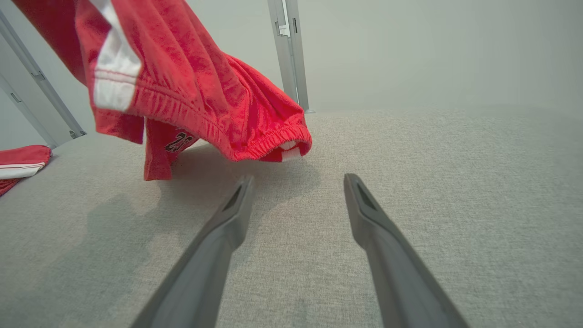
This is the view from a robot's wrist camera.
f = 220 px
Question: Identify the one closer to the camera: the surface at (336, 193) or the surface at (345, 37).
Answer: the surface at (336, 193)

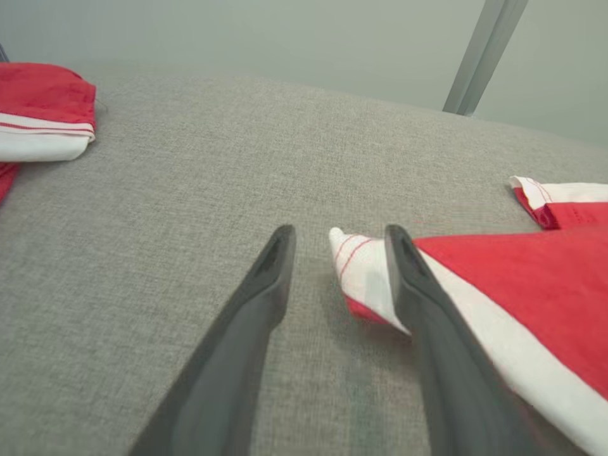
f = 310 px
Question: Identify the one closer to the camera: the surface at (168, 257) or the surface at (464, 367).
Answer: the surface at (464, 367)

